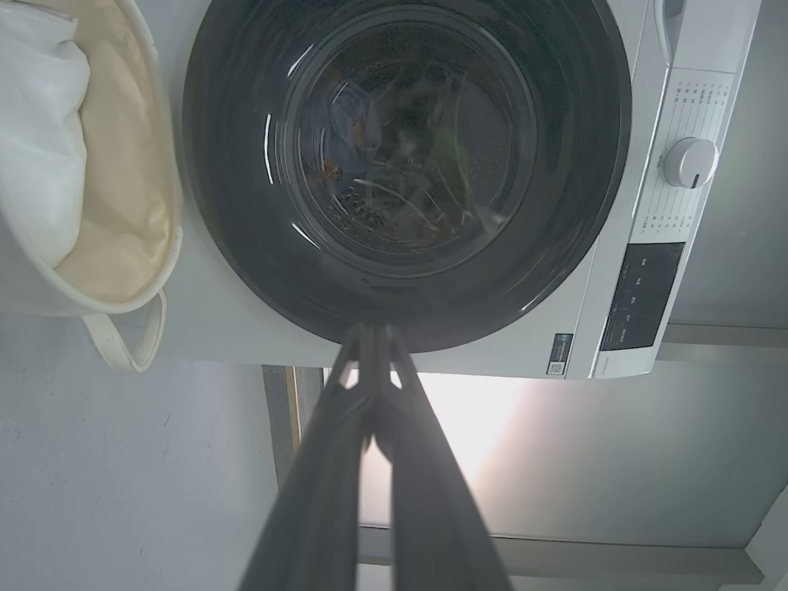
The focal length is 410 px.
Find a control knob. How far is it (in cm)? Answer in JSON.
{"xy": [690, 163], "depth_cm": 43.9}
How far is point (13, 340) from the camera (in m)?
0.51
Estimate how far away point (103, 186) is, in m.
0.49
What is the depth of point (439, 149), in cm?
49.3
